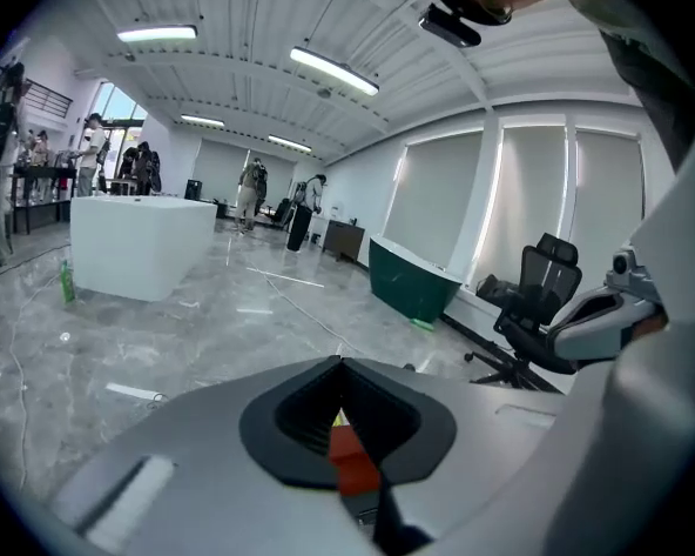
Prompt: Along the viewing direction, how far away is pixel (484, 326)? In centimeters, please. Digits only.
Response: 152.0

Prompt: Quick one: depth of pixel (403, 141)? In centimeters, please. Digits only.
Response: 277.5

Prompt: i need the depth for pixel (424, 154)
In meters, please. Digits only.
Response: 2.490

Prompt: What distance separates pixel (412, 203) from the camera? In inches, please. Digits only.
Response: 107.2

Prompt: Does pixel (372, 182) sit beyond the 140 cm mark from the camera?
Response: yes

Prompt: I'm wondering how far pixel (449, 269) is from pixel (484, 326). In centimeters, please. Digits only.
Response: 76.9

